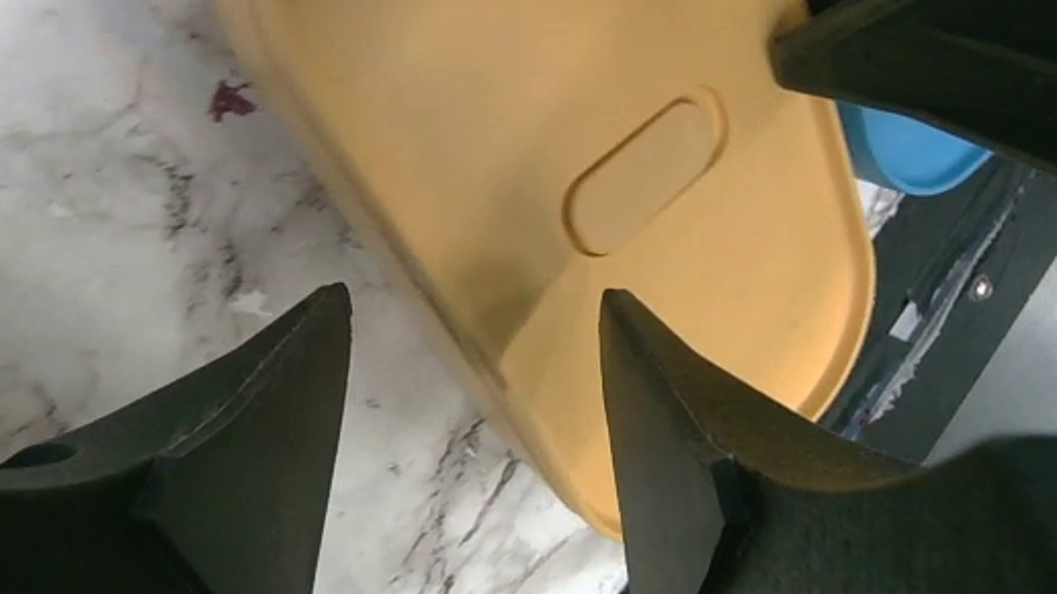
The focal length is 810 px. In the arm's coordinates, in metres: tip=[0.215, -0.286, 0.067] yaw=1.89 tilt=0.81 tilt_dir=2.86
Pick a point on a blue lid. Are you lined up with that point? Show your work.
Blue lid: at (906, 154)
Where the gripper would land, going straight down: (462, 298)
Gap right in the image ≈ 0.134 m
Gap up in the image ≈ 0.017 m
Image right, in the arm's axes = (cos(yaw), sin(yaw)) = (cos(1.89), sin(1.89)) = (-0.314, 0.949)
Image up, in the arm's axes = (-sin(yaw), cos(yaw)) = (-0.949, -0.314)
Move = gap right × image right + gap up × image up = 0.134 × (-0.314, 0.949) + 0.017 × (-0.949, -0.314) = (-0.058, 0.122) m
Goal = tip + move = (0.215, -0.286) + (-0.058, 0.122) = (0.157, -0.164) m
Length of the move = √((-0.058)² + 0.122²) = 0.135 m
Lined up (within 0.02 m)? 0.135 ≥ 0.02, so no
